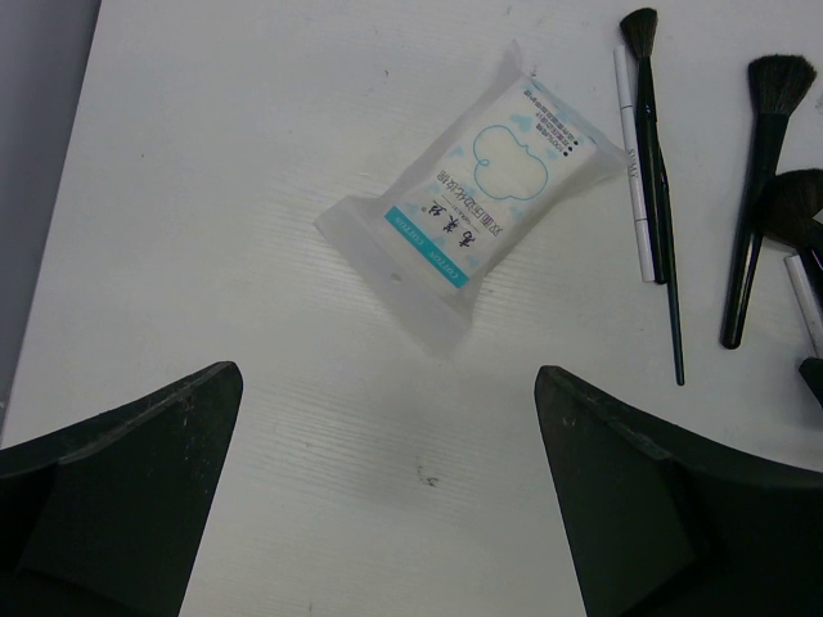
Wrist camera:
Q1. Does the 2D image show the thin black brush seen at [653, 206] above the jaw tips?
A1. Yes.

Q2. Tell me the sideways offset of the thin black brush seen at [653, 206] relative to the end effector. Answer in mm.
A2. Estimate: 163 mm right.

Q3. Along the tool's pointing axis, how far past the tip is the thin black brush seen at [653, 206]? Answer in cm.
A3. Approx. 17.7 cm.

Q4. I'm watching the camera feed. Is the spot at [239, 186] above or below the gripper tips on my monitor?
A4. The spot at [239, 186] appears above the gripper tips in the image.

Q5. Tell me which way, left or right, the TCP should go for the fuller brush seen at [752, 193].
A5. It's right for the fuller brush seen at [752, 193].

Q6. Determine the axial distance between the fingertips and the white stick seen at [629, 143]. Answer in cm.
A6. Roughly 21.1 cm ahead of the tips.

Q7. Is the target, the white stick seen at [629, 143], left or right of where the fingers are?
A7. Pretty sure it's right.

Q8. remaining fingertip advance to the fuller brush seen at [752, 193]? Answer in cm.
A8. Approximately 18.0 cm.

